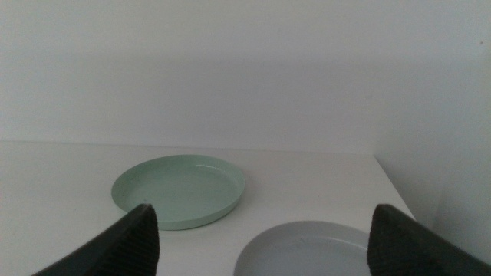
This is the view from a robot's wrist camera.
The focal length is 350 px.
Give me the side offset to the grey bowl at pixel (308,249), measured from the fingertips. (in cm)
6.6 cm right, roughly.
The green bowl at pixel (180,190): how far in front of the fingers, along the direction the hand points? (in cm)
36.8 cm ahead.
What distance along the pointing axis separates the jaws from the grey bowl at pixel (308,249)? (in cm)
About 23.9 cm along the axis.
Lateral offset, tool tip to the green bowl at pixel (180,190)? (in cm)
Roughly 10.7 cm left.
